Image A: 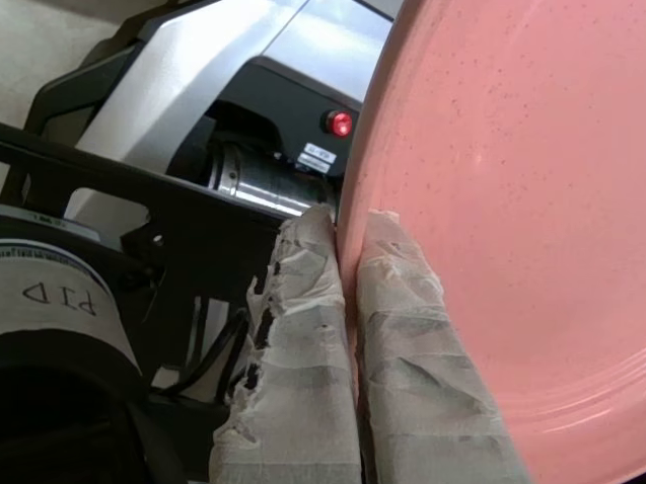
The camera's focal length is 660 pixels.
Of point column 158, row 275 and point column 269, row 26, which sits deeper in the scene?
Point column 269, row 26.
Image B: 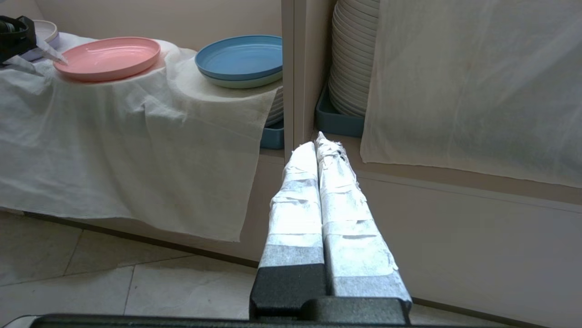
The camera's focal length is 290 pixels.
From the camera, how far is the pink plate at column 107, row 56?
Approximately 0.615 m.
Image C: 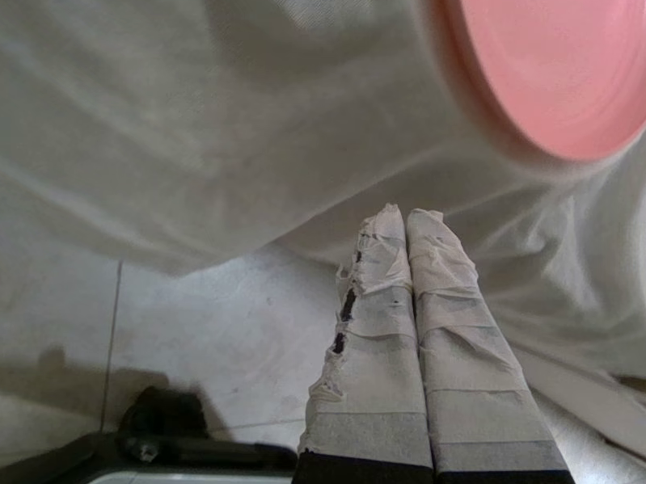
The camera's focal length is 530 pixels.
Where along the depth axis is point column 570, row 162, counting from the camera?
Approximately 0.283 m.
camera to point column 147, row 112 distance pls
Approximately 0.253 m.
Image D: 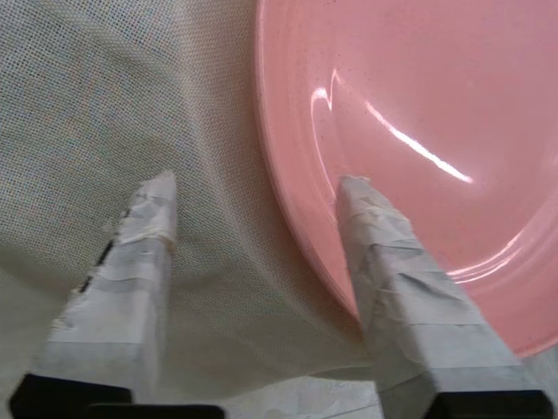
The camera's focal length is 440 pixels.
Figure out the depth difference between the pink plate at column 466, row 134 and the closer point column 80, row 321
Approximately 0.085 m.
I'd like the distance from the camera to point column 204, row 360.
Approximately 0.176 m.
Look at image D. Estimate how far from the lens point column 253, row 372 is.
Approximately 0.180 m.
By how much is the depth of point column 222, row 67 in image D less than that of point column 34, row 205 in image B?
0.447 m.
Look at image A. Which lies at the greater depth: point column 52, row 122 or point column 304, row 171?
Point column 304, row 171.
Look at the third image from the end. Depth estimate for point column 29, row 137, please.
Approximately 0.545 m.
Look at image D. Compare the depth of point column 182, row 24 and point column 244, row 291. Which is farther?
Point column 244, row 291.
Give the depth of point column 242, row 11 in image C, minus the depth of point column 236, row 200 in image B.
-0.326 m.
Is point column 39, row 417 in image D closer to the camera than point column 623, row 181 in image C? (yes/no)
Yes.
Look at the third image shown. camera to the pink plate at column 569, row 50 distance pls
Approximately 0.266 m.
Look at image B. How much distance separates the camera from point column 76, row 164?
Approximately 0.550 m.
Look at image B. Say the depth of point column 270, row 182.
Approximately 0.529 m.
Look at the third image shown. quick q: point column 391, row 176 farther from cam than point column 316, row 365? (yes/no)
No.
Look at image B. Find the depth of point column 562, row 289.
Approximately 0.520 m.
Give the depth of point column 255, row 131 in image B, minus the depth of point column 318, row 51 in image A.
-0.206 m.
